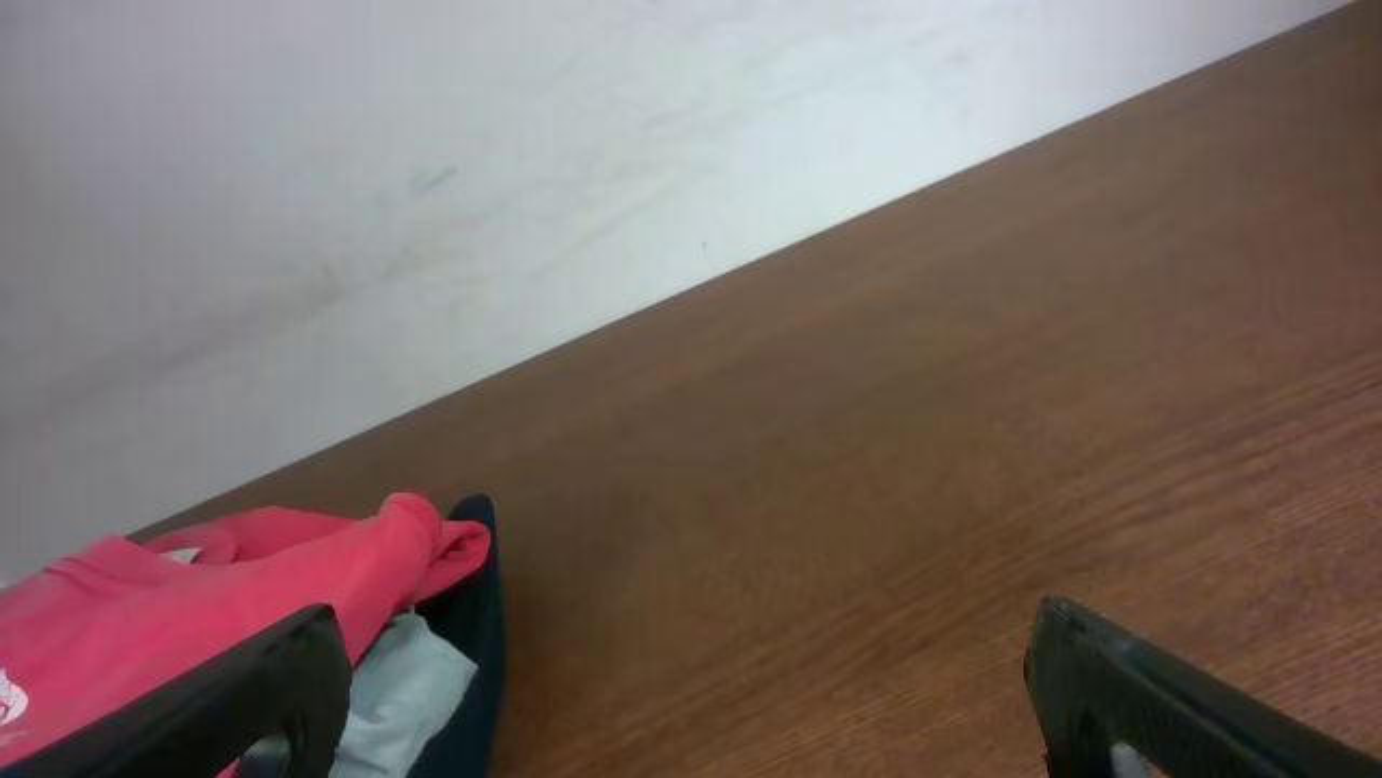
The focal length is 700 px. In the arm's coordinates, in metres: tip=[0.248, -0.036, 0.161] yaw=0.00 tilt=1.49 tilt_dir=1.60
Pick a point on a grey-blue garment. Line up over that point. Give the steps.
Grey-blue garment: at (415, 673)
Where the gripper would land: below the image
Error right in the image ≈ -0.130 m
Error up in the image ≈ 0.089 m
Image right, in the arm's axes = (cos(yaw), sin(yaw)) = (cos(0.00), sin(0.00)) = (1.000, 0.000)
Image up, in the arm's axes = (-sin(yaw), cos(yaw)) = (0.000, 1.000)
Move = error right × image right + error up × image up = -0.130 × (1.000, 0.000) + 0.089 × (0.000, 1.000) = (-0.130, 0.089) m
New position = tip + move = (0.248, -0.036) + (-0.130, 0.089) = (0.118, 0.053) m
Length of the move = √((-0.130)² + 0.089²) = 0.158 m
Already lined up (within 0.02 m)? 0.158 ≥ 0.02, so no
